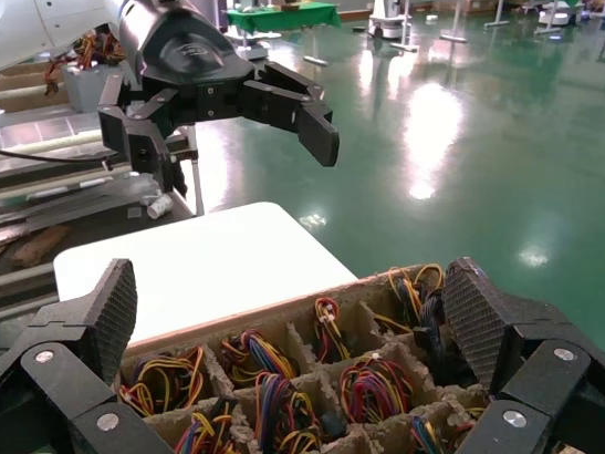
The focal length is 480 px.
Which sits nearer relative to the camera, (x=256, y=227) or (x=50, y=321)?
(x=50, y=321)

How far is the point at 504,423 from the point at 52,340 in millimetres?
89

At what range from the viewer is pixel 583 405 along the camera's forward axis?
97 millimetres

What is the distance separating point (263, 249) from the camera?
1042mm

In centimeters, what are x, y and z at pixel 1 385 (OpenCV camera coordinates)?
(-5.8, 3.1, 8.6)

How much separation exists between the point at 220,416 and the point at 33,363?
0.324 meters

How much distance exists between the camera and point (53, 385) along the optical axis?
83mm

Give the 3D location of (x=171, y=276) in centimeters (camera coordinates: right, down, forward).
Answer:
(-26.6, 10.0, 95.7)

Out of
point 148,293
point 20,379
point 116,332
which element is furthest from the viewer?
point 148,293

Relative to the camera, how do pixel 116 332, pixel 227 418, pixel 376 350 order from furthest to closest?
1. pixel 376 350
2. pixel 227 418
3. pixel 116 332

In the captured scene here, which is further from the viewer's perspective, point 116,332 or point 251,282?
point 251,282

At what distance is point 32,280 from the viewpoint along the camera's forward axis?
1.384 m

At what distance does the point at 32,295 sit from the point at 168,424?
4.020ft

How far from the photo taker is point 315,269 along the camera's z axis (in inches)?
38.84

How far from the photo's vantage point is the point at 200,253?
102.8 cm

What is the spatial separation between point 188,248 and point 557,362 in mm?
989

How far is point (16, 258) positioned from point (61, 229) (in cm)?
19.6

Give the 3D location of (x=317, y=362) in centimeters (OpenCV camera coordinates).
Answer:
(1.4, 13.4, 47.6)

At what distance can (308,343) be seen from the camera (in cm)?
51.6

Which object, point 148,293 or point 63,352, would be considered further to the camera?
point 148,293

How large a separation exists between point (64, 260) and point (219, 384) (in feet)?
2.393

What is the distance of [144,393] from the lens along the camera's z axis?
0.421 meters

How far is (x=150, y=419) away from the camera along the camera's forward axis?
394 mm
